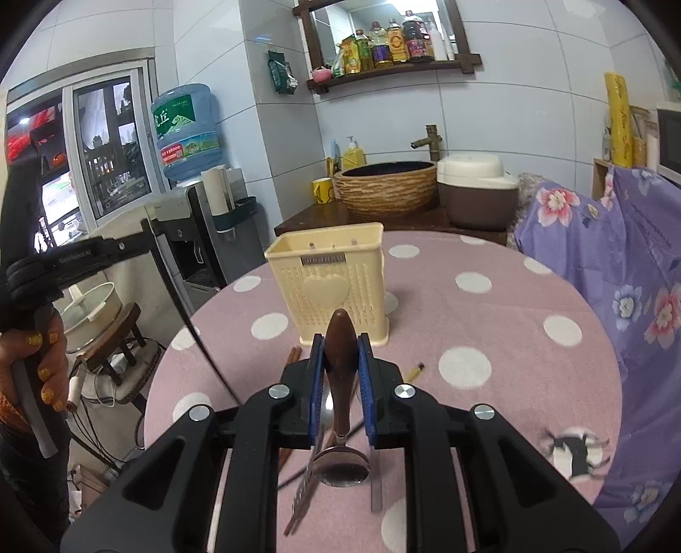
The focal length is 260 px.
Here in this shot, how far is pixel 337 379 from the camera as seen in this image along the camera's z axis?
10.5cm

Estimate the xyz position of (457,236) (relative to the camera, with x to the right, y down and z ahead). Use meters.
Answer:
(0.300, -0.099, 0.619)

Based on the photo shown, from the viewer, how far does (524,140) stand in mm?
759

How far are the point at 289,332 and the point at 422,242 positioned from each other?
0.393m

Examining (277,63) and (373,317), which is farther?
(277,63)

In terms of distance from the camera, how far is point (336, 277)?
0.310 m

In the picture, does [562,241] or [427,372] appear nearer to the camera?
[427,372]

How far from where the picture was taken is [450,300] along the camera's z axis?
0.413 metres

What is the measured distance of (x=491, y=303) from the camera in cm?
38.0

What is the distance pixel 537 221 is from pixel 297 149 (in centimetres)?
94.9

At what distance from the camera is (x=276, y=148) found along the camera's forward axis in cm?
92.1

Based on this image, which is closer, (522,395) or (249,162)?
(522,395)

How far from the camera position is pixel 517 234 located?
577 mm

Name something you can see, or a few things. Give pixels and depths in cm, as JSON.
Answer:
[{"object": "pink dotted table", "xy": [489, 323], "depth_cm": 34.4}]

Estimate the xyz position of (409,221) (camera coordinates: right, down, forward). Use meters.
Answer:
(0.208, -0.160, 0.756)

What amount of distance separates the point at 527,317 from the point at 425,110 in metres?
0.942

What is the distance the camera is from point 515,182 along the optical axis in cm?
52.4

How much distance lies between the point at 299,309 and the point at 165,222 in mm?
928
